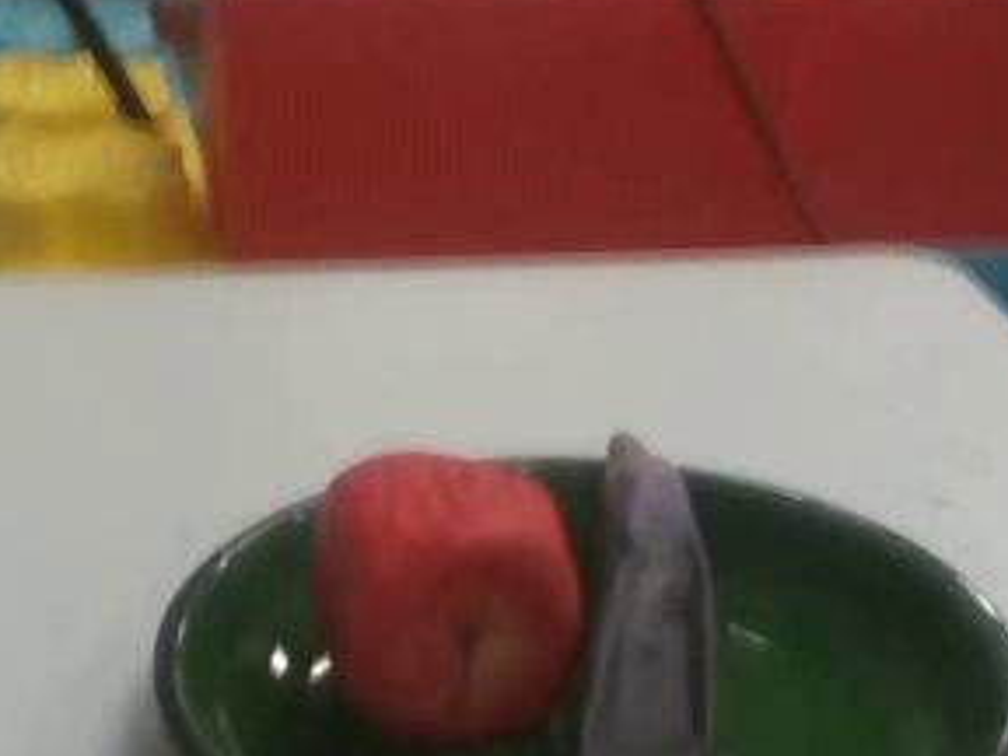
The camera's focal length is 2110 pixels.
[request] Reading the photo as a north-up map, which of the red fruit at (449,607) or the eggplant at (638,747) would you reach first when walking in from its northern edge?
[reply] The red fruit.
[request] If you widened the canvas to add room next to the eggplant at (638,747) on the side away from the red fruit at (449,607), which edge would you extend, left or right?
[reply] Right.
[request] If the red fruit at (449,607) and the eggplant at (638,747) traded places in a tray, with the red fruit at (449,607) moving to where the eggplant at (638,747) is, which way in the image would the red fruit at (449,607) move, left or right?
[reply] Right.
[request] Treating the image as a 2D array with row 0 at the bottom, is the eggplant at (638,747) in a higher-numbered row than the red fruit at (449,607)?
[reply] No.
